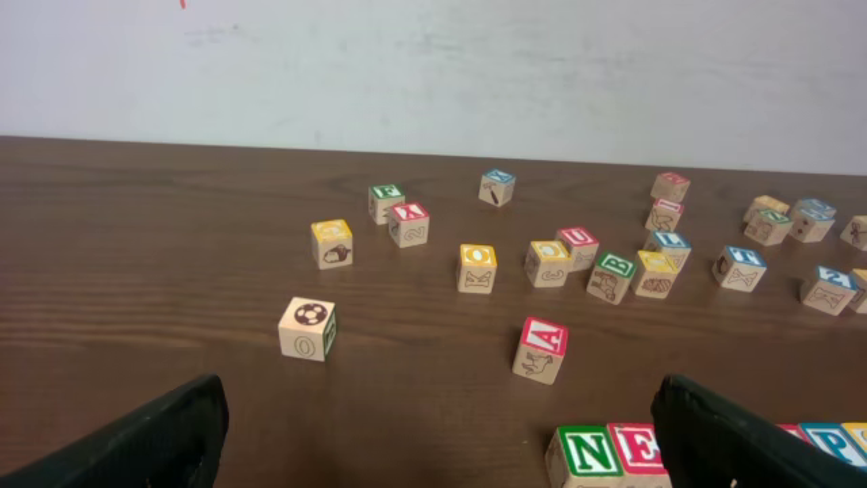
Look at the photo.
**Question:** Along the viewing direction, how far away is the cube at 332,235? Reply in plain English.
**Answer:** The depth is 37.4 cm.

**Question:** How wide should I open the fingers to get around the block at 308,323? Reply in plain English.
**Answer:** Around 3.7 cm, I'd say.

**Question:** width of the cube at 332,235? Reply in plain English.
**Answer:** About 3.4 cm, judging by the image.

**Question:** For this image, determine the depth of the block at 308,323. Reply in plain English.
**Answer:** That's 28.8 cm.

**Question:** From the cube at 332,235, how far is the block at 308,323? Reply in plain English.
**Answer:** roughly 10.4 cm

